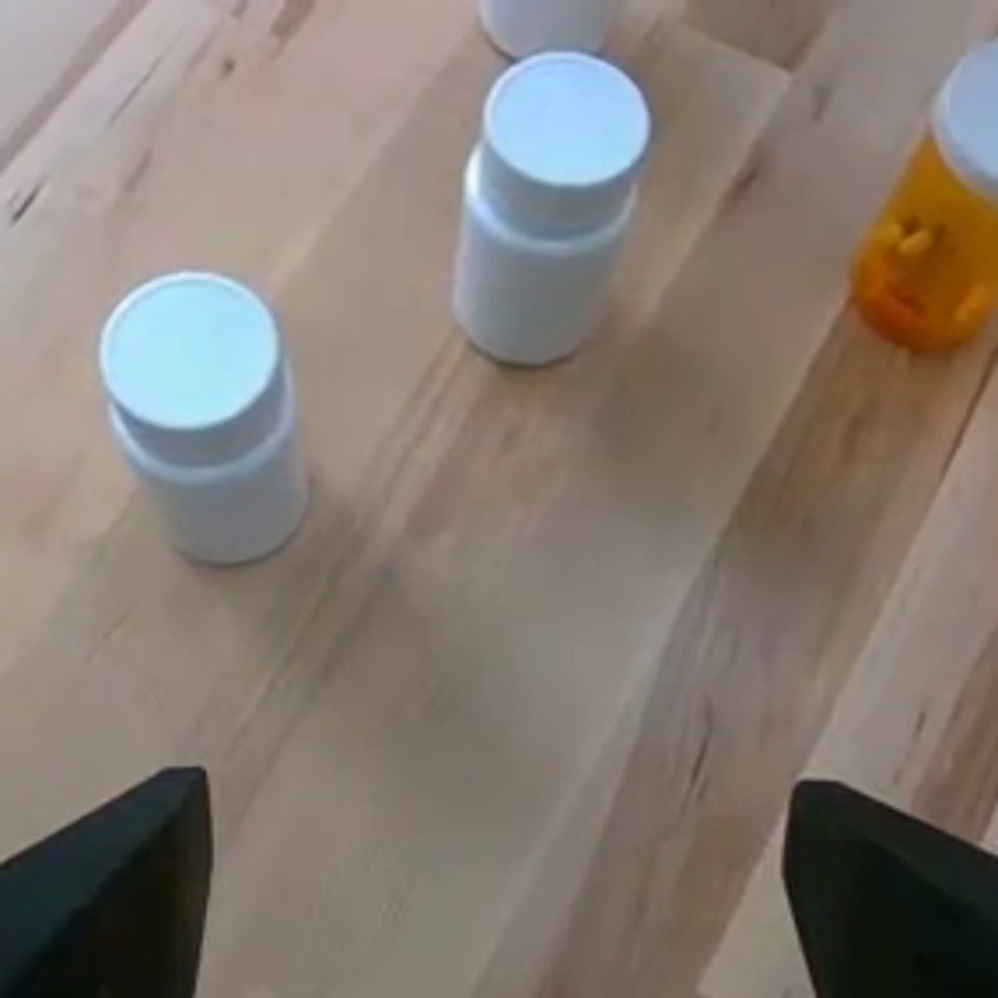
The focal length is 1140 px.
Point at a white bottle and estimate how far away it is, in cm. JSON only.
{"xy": [551, 187], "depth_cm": 23.7}
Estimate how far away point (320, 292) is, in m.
0.307
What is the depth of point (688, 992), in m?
0.255
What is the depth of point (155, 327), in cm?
22.4
